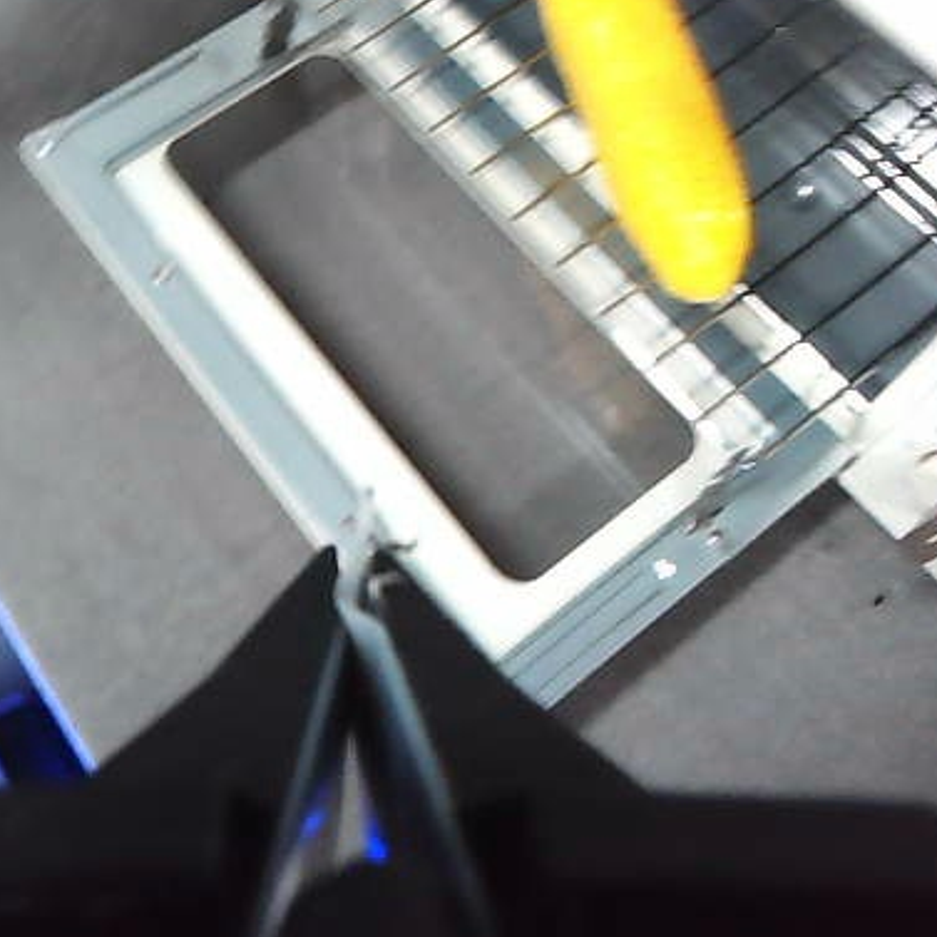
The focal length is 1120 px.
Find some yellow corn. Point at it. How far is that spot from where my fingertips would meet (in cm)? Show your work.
Where the fingertips would meet: at (356, 572), depth: about 13.4 cm
Yellow corn: at (627, 60), depth: about 36.1 cm
Ahead = object depth - fingertip depth = 36.1 - 13.4 = 22.7 cm
Right of the fingertips: about 8.7 cm
Down from the fingertips: about -12.1 cm
Straight-line distance = sqrt(ahead^2 + right^2 + down^2) = sqrt(22.7^2 + 8.7^2 + (-12.1)^2) = 27.2 cm
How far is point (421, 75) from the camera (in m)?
0.466
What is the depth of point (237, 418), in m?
0.391
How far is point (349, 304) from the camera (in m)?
0.456
